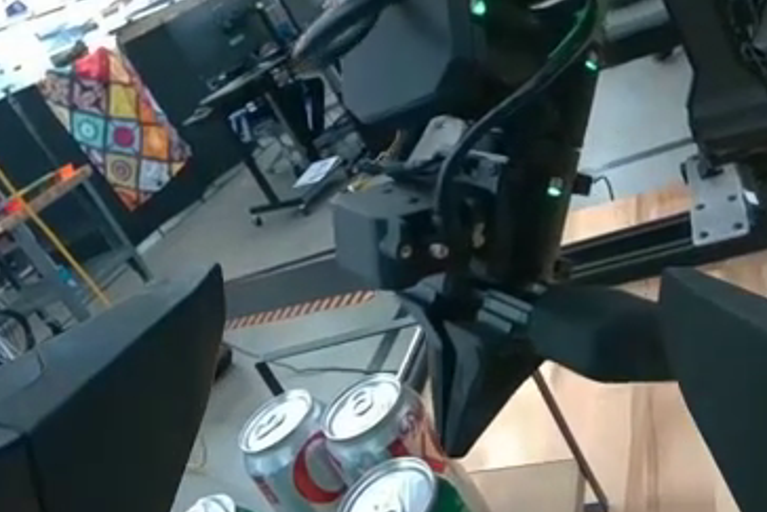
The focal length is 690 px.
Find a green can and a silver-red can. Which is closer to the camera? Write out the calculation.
Green can: pixel (405, 508), depth ~ 31.5 cm
Silver-red can: pixel (287, 462), depth ~ 41.7 cm
Depths: 31.5 < 41.7
Closer to the camera: green can
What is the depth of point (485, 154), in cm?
29.7
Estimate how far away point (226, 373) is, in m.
2.965
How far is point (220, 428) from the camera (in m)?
2.553
